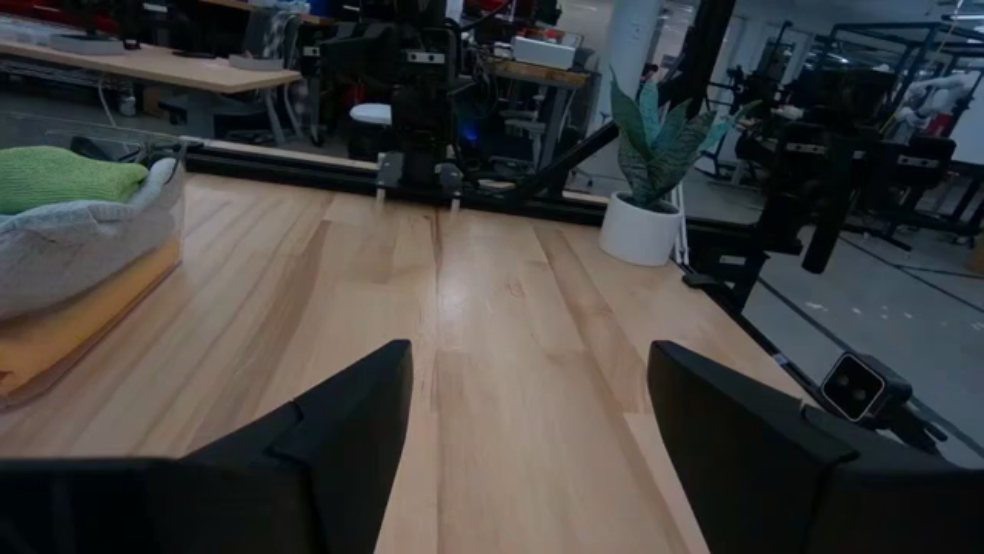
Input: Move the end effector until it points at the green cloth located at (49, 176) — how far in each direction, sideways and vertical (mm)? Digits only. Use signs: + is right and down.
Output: -316, -8
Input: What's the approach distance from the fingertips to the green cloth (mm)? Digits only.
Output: 244
